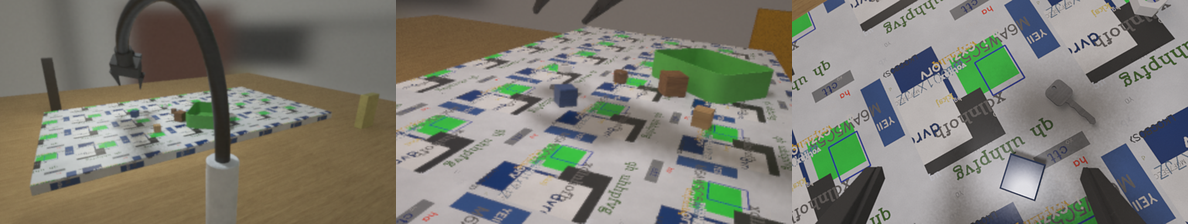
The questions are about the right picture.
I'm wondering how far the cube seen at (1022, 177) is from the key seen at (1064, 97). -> about 8.2 centimeters
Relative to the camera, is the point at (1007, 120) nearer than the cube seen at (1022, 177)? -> no
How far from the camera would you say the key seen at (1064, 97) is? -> about 23.9 centimeters
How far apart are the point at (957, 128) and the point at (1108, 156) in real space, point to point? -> about 13.5 centimeters
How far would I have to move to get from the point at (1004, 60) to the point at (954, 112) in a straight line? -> about 6.9 centimeters
